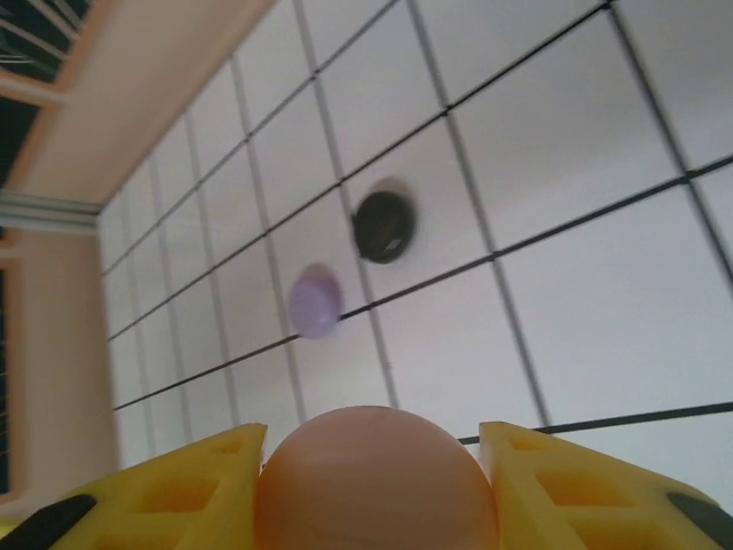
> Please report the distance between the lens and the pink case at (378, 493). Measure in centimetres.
7.7 centimetres from the camera.
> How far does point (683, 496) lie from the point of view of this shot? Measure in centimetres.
It's 6.1 centimetres away.
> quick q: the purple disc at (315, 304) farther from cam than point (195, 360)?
nope
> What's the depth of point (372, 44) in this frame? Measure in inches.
Roughly 13.1 inches.
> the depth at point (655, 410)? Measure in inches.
Roughly 8.2 inches from the viewpoint.
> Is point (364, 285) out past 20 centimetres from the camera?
yep
